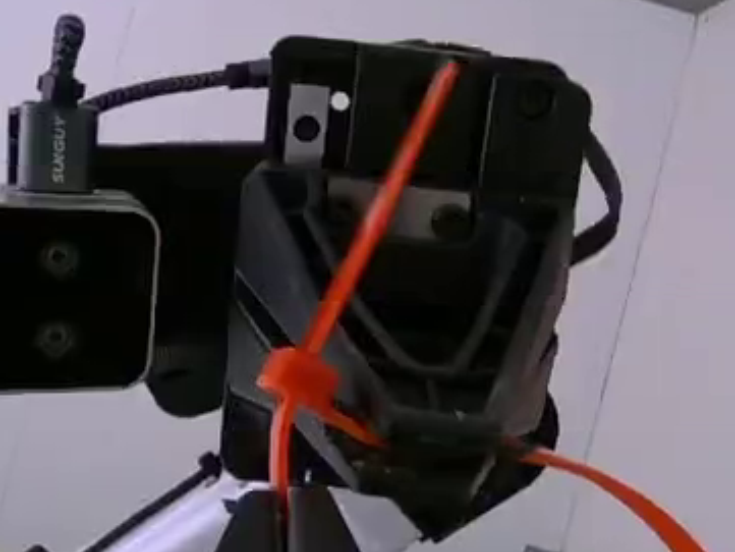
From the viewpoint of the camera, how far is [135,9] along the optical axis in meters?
0.83

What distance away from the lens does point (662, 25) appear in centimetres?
90.2

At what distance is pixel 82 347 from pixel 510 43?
793 mm

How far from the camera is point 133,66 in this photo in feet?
2.72

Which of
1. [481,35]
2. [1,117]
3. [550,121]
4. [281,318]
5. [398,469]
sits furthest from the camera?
[481,35]

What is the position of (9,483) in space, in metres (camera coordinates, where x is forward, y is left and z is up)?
(0.824, 0.381, -0.221)

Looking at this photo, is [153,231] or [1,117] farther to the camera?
[1,117]

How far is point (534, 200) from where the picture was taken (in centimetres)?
15.9

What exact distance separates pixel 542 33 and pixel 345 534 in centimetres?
87.9

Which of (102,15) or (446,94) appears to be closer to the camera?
(446,94)

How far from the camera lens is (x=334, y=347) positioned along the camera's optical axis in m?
0.11

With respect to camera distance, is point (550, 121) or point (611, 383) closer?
point (550, 121)

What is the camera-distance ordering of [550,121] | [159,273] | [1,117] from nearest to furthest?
1. [550,121]
2. [159,273]
3. [1,117]

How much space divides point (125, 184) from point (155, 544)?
17.8 centimetres

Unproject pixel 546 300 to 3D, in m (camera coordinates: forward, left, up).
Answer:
(0.135, -0.029, -0.004)

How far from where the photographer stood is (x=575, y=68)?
0.89m

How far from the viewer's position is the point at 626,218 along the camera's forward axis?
0.90 meters

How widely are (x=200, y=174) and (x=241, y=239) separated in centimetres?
3.0

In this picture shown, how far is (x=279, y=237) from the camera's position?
0.14 metres

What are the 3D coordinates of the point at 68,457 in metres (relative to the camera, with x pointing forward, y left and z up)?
(0.831, 0.319, -0.193)

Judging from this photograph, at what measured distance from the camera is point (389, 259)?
0.15m

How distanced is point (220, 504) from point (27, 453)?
629 mm

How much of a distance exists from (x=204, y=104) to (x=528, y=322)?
762 mm
